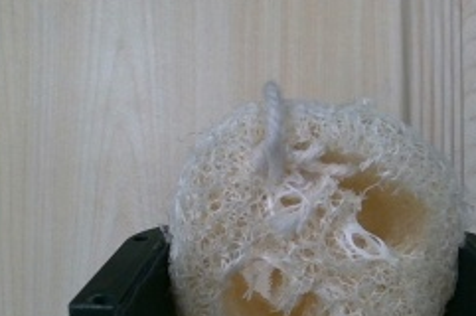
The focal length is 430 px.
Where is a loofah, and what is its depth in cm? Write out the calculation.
Location: (317, 234)
Opposite edges: (171, 220), (454, 277)
Apparent span = sqrt((454 - 171)^2 + (277 - 220)^2) = 289 px
Real span ≈ 5.8 cm
Depth = focal length * real span / apparent span = 430 * 5.8 / 289 = 8.6 cm
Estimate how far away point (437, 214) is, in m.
0.083
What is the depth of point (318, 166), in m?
0.080
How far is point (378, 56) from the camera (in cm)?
20.9
